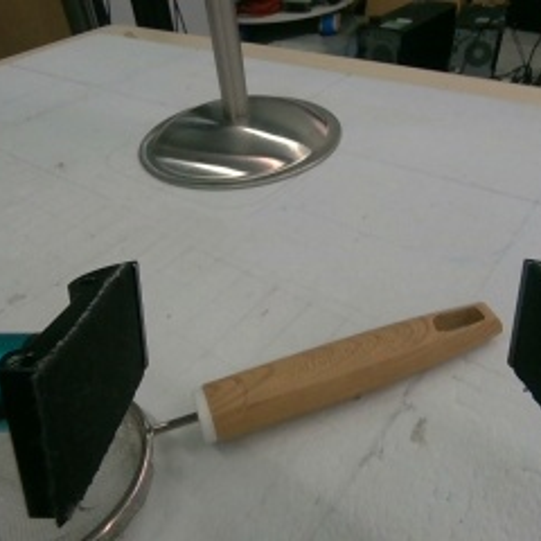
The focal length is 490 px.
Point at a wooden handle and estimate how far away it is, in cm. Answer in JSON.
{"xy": [327, 375], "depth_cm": 17.2}
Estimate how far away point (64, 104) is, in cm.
45.7
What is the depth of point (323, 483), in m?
0.16
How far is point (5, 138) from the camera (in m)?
0.41
